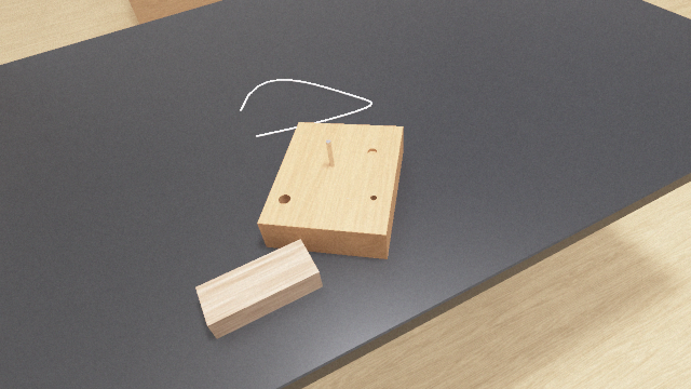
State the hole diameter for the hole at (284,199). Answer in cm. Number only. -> 1.6
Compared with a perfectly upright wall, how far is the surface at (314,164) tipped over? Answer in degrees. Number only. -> 90
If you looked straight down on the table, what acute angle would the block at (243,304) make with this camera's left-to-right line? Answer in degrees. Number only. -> 27
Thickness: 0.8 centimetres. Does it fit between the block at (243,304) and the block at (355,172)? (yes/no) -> No.
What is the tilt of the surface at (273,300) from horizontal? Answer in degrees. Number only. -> 89
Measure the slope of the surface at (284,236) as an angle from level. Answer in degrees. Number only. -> 90
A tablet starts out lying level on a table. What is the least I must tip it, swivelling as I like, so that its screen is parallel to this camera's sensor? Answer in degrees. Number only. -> 43
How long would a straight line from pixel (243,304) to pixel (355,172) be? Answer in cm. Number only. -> 22.3
